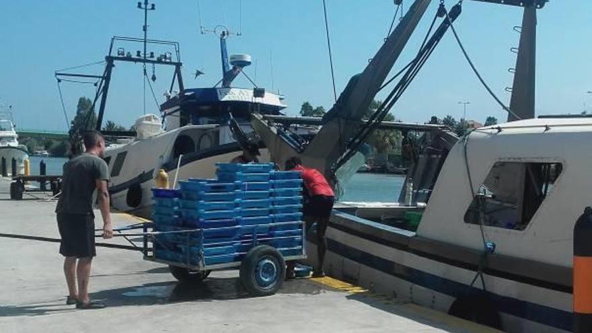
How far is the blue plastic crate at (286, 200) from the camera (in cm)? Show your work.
Edges: (271, 201), (301, 200)
Actual size: about 35.7 cm
Size in pixels = sqrt((301 - 271)^2 + (201 - 200)^2) = 30 px
Focal length: about 700 px
Distance from the camera = focal length * actual size / size in pixels = 700 * 35.7 / 30 = 833.0 cm
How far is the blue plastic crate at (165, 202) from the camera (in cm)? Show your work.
Edges: (153, 202), (178, 202)
Actual size: about 28.5 cm
Size in pixels = 178 - 153 = 25 px
Distance from the camera = focal length * actual size / size in pixels = 700 * 28.5 / 25 = 798.0 cm
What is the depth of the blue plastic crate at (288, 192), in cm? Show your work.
Edges: (271, 192), (301, 191)
Actual size: about 36.1 cm
Size in pixels = sqrt((301 - 271)^2 + (192 - 191)^2) = 30 px
Distance from the camera = focal length * actual size / size in pixels = 700 * 36.1 / 30 = 842.3 cm
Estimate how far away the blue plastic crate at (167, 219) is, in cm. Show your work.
Edges: (152, 218), (180, 220)
Actual size: about 31.2 cm
Size in pixels = sqrt((180 - 152)^2 + (220 - 218)^2) = 28 px
Distance from the camera = focal length * actual size / size in pixels = 700 * 31.2 / 28 = 780.0 cm
